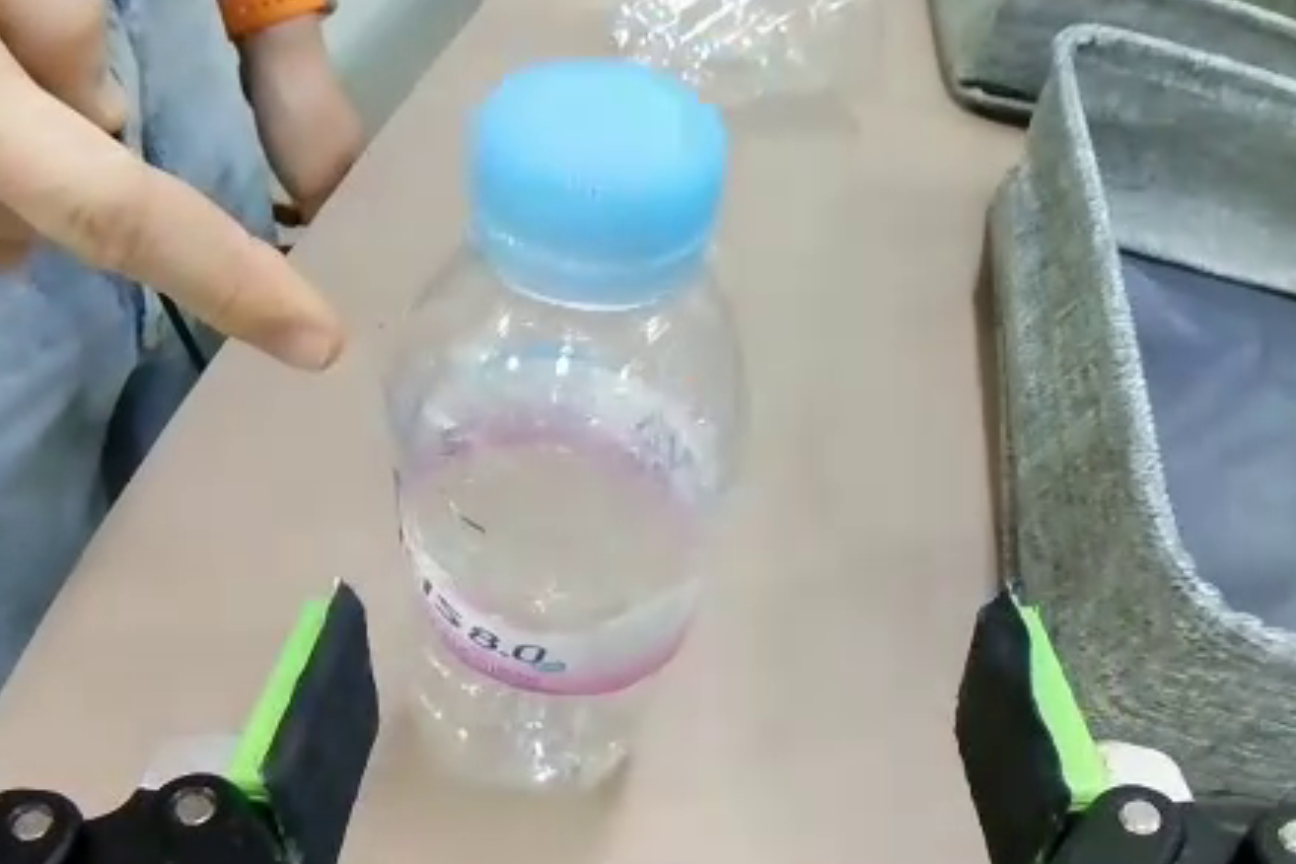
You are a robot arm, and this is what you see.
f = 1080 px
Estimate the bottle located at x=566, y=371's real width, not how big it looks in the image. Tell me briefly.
roughly 51 mm

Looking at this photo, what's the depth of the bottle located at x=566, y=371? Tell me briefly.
136 mm or so.

